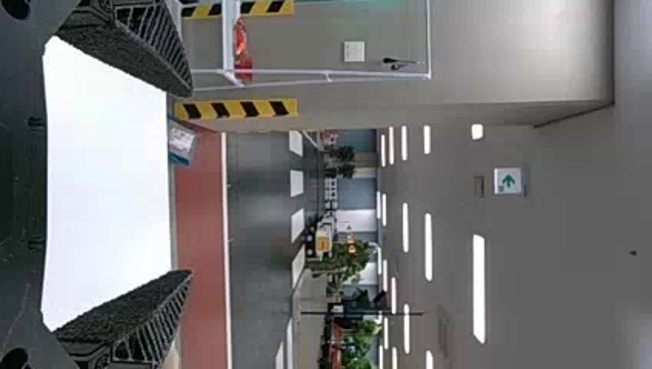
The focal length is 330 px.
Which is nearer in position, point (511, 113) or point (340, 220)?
point (511, 113)

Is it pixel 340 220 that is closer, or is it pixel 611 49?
pixel 611 49

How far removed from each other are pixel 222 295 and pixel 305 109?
191.2 centimetres

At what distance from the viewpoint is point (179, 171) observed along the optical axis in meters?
2.244

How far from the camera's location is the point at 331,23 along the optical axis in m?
2.059

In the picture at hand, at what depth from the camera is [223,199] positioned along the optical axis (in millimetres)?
3059

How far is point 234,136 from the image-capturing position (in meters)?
3.403

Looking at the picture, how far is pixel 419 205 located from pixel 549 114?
198.62 inches

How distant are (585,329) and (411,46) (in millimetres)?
2227

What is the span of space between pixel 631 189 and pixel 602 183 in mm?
213

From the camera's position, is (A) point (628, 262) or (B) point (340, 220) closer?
(A) point (628, 262)

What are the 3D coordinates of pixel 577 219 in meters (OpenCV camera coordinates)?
(1.749, 0.251, 2.295)

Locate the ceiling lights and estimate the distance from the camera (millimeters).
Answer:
[480,288], 3947 millimeters

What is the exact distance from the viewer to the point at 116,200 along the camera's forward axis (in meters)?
0.422

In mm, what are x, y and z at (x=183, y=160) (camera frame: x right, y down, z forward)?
(-882, -139, 2057)

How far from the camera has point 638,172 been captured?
71.00 inches

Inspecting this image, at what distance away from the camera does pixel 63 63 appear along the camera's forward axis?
345 millimetres

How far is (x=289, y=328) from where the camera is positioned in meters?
6.161
